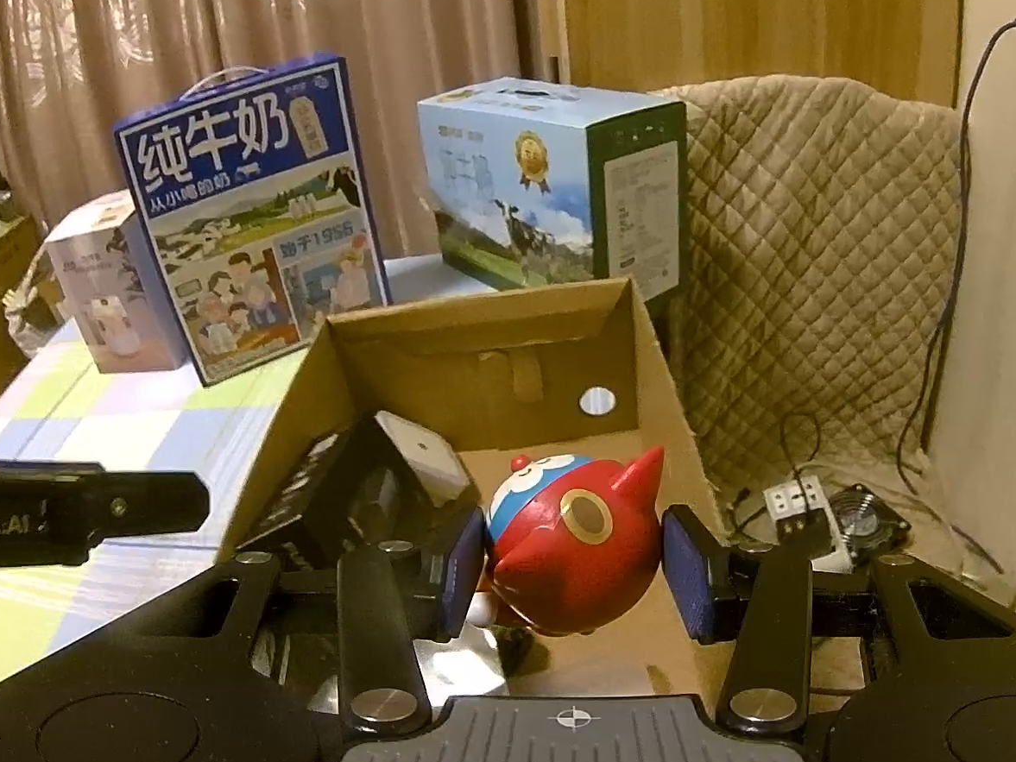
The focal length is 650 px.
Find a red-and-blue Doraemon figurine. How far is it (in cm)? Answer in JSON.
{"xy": [571, 524], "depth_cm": 12.7}
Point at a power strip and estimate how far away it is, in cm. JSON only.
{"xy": [787, 500], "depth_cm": 73.9}
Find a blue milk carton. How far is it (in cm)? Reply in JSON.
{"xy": [245, 173], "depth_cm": 52.2}
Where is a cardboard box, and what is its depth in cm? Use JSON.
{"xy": [552, 181], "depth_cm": 54.5}
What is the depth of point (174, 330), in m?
0.615
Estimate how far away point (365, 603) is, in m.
0.077
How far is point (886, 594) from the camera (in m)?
0.076
